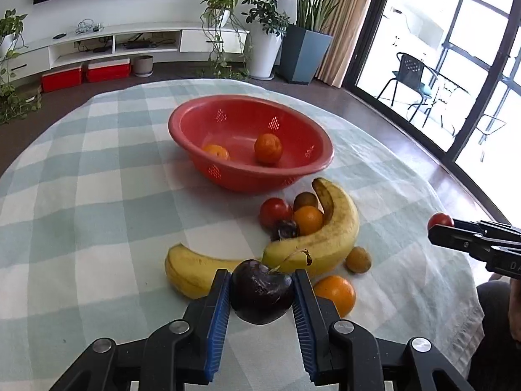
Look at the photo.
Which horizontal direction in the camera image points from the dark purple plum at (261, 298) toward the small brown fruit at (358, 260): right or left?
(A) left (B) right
B

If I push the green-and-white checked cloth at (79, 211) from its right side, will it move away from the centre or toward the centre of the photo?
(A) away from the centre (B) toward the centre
A

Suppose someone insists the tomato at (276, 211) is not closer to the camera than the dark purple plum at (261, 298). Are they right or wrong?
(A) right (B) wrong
A

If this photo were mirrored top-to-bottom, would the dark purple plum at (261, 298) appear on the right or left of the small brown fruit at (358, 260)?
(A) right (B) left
B

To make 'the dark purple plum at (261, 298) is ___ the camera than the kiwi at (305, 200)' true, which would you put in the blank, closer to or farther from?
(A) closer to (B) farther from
A

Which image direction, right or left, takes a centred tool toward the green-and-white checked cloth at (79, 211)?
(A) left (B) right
A

